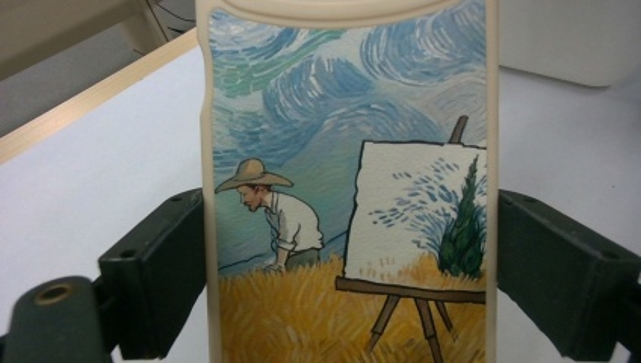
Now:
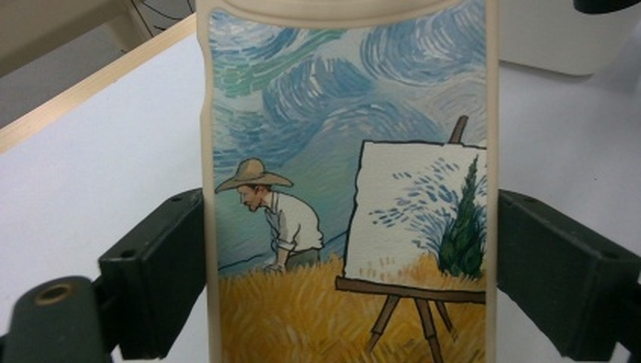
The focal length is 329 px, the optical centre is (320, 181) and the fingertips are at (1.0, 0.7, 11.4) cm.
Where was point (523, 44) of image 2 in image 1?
[538, 53]
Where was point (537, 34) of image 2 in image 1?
[553, 43]
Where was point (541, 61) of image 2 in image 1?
[557, 70]
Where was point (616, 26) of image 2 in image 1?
[633, 37]
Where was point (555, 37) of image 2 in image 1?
[572, 46]
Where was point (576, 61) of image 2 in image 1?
[593, 71]
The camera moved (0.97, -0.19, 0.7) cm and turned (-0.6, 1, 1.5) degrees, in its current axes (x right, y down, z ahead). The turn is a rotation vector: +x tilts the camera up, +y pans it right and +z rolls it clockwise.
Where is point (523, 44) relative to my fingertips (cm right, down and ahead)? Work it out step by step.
In image 1: (538, 53)
Lens distortion: small
With the camera's turn undone = (538, 53) rotated by (0.6, -1, -1.5) degrees = (527, 45)
Disparity in x = 527 - 523 = 4 px, too small to triangulate
Depth ~ 23.2 cm
Right of the camera ~ 14.5 cm
Down from the camera ~ -9.8 cm
From the fingertips = (right, down, depth) - fingertips = (14.5, -9.8, 23.2) - (1.0, 0.7, 11.4) = (13.5, -10.5, 11.8) cm
Is that point where the fingertips would close? no
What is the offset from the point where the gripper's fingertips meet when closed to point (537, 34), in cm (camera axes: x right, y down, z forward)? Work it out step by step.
In image 1: (553, 43)
Lens distortion: small
With the camera's turn undone = (553, 43) rotated by (0.6, -1, -1.5) degrees = (542, 35)
Disparity in x = 542 - 537 = 5 px, too small to triangulate
Depth ~ 22.1 cm
Right of the camera ~ 14.7 cm
Down from the camera ~ -10.0 cm
From the fingertips = (right, down, depth) - fingertips = (14.7, -10.0, 22.1) - (1.0, 0.7, 11.4) = (13.7, -10.7, 10.7) cm
Is that point where the fingertips would close? no
